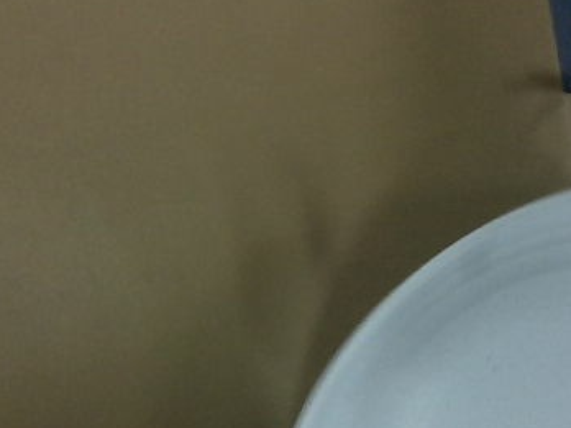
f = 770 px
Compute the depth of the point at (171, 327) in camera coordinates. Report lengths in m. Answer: 0.239 m
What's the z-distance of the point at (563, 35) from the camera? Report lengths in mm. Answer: 235 mm
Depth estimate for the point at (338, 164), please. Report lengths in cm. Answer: 23.6 cm
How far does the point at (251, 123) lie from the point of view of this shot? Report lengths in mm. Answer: 233 mm
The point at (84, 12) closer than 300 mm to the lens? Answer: yes
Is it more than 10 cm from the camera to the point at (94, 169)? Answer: yes
